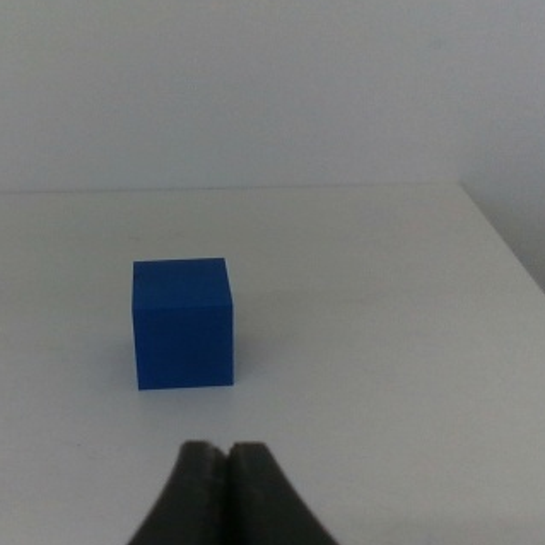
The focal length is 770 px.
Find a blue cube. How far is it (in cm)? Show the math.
Position in the image: (181, 304)
Edge pixels: (179, 259), (185, 386)
Apparent span = √((185 − 179)² + (386 − 259)²) = 127 px
Real span ≈ 6.8 cm
Depth = focal length × real span ÷ apparent span = 770 × 6.8 ÷ 127 = 41.2 cm
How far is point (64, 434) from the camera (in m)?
0.376
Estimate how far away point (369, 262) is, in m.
0.524
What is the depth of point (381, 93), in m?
0.620
